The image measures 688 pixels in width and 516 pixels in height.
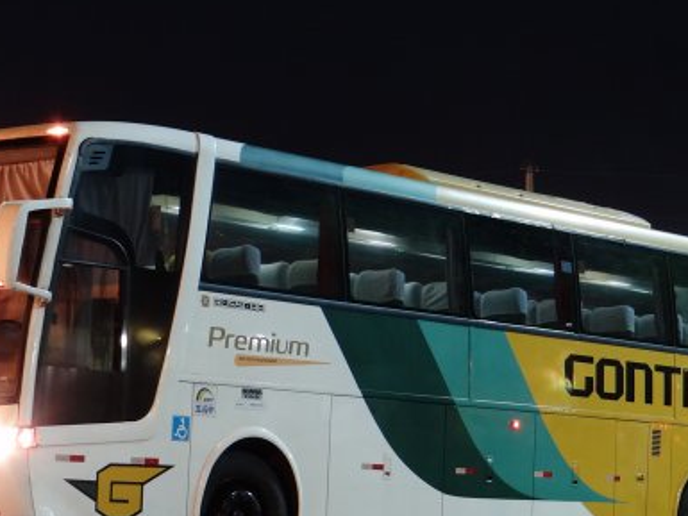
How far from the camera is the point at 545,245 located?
61.4 feet

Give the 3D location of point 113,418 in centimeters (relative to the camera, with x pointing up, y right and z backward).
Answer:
(-120, -171, -1437)

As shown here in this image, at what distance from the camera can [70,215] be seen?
46.4 ft

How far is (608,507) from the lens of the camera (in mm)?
19263

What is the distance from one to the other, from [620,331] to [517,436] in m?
2.04

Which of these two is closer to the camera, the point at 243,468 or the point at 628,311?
the point at 243,468

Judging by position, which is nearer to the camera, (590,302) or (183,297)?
(183,297)

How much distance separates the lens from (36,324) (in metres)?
13.9

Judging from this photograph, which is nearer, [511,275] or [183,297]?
[183,297]

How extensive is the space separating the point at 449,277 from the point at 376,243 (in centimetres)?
103

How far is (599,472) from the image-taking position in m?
19.2

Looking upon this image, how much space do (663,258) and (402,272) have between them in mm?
4241

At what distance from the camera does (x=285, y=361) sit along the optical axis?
15743mm

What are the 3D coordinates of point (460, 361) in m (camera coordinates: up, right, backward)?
(-0.93, 1.05, -17.47)

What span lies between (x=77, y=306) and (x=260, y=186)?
215cm

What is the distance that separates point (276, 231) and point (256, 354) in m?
1.03

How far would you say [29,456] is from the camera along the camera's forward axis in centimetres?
1379

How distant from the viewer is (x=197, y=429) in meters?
15.0

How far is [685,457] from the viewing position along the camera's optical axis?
20.3m

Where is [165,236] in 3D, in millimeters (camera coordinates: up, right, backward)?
(163, -1362, -14742)

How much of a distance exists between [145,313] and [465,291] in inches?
156
